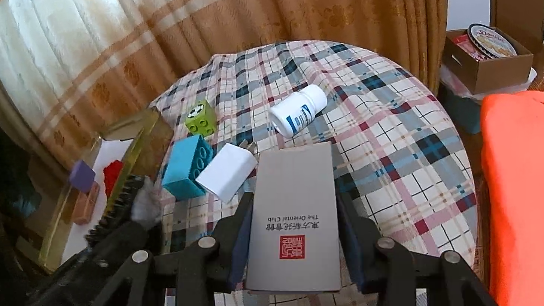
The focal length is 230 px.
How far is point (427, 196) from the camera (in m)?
0.14
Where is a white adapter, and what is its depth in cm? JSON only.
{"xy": [228, 173], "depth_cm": 20.1}
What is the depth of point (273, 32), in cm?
56.0
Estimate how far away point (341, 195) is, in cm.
10.5
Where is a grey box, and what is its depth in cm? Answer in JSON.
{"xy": [295, 218], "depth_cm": 9.8}
